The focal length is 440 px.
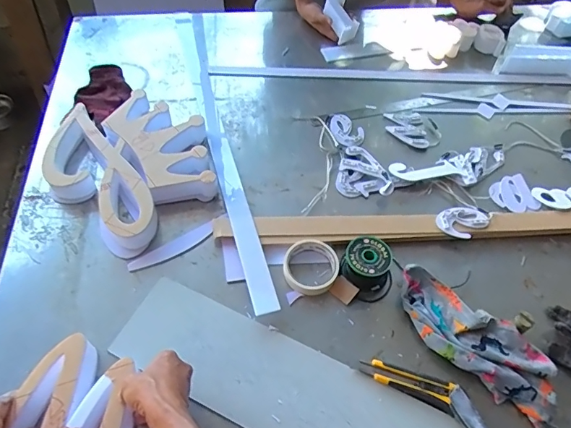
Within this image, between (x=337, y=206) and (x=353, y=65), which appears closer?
(x=337, y=206)

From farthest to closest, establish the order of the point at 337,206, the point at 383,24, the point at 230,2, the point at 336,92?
the point at 230,2 > the point at 383,24 > the point at 336,92 > the point at 337,206

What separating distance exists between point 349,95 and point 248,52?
1.197 ft

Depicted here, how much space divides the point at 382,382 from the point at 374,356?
4.2 centimetres

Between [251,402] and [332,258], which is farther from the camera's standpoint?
[332,258]

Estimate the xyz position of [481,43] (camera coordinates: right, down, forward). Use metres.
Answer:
(0.496, -0.432, 1.112)

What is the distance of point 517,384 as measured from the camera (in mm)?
607

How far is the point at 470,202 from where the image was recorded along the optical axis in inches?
33.10

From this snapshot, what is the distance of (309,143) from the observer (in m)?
0.908

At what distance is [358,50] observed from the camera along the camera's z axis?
1096mm

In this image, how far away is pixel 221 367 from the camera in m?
0.624

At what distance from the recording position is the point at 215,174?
78.6cm

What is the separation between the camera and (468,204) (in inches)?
31.78

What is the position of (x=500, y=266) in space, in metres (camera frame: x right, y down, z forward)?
(0.372, 0.091, 0.758)

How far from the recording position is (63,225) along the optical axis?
0.752 metres

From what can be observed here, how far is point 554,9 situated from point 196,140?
1.050 meters

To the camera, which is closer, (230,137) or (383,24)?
(230,137)

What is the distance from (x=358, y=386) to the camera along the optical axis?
61.9 cm

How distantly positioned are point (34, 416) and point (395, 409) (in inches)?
18.55

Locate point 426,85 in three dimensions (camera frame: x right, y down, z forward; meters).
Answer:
(0.331, -0.302, 1.032)

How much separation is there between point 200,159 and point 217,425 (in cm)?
44.6

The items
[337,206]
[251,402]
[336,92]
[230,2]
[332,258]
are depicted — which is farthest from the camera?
[230,2]

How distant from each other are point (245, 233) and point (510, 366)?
0.446m
